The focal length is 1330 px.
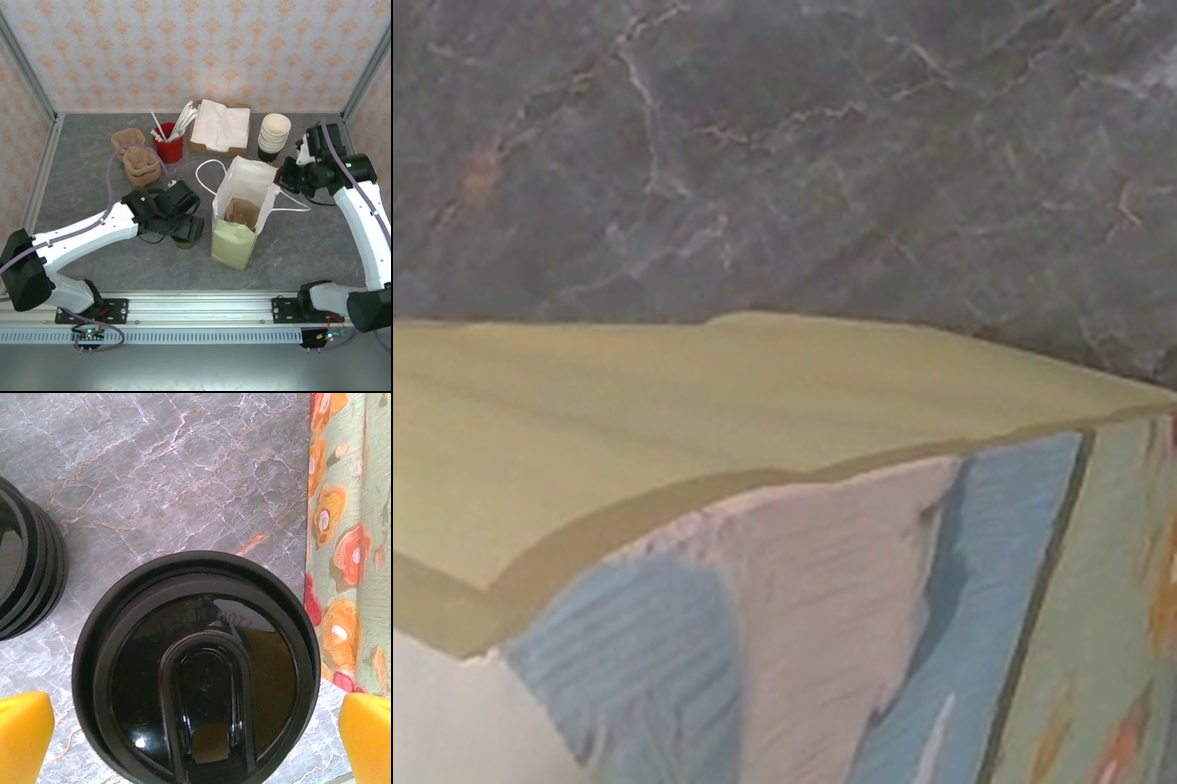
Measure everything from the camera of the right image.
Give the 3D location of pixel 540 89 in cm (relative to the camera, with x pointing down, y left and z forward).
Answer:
(-8.8, 7.2, 39.1)

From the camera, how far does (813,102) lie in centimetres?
35.3

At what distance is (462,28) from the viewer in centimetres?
40.2

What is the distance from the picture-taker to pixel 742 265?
0.36 meters

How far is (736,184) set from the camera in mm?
363

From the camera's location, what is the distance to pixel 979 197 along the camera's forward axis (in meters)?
0.33

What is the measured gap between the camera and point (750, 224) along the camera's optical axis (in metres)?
0.36

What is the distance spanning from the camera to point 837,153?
1.149ft

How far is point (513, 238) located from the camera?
0.40 meters

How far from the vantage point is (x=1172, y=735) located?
1.035 feet
